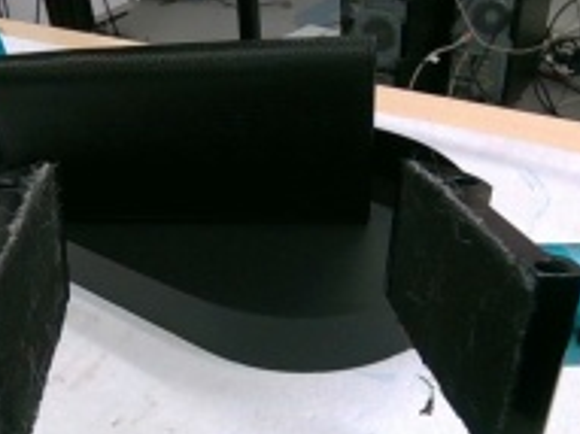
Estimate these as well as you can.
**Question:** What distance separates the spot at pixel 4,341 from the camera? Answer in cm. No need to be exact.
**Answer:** 8

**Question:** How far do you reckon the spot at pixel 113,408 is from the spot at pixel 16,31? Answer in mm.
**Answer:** 564

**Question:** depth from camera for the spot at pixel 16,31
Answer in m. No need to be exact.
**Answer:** 0.68

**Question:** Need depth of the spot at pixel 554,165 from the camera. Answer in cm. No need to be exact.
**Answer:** 38

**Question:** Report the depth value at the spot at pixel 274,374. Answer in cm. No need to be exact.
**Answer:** 26

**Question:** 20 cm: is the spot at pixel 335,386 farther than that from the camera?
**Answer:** Yep.

